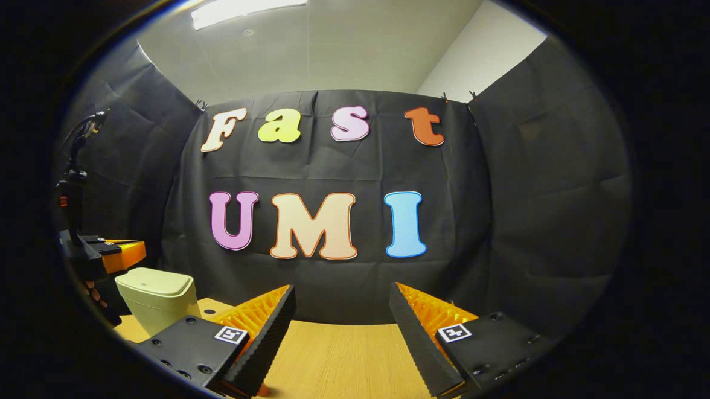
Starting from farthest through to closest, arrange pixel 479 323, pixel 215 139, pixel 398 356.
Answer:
1. pixel 215 139
2. pixel 398 356
3. pixel 479 323

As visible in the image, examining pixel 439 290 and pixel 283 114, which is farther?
pixel 283 114

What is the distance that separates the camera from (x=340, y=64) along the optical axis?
1.716 meters

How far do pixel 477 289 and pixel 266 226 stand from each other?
96.4cm

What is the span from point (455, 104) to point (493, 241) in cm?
96.8

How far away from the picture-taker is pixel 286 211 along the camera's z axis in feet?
2.496

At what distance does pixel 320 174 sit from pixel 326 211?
0.188m

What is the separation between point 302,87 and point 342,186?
1.973 metres

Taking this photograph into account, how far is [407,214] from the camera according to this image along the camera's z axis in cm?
74.5

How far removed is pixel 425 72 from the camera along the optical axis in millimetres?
1813

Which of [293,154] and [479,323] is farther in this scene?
[293,154]

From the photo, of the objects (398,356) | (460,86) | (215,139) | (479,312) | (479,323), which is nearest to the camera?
(479,323)

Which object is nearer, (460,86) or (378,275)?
(378,275)

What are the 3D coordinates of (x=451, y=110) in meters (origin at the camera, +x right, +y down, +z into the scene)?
(0.602, -0.630, 1.010)

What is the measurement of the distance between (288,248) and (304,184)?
0.303 meters

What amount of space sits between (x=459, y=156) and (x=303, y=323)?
3.590ft

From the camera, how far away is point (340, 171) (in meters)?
0.822

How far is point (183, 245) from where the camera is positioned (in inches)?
27.85

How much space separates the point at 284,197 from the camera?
0.781 m

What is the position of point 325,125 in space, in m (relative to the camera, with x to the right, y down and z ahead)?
(-0.138, -0.425, 0.927)

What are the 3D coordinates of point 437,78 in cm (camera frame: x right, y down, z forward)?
(90.2, -147.7, 161.9)

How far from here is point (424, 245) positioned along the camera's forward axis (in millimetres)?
708

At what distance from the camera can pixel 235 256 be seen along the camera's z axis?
705 mm
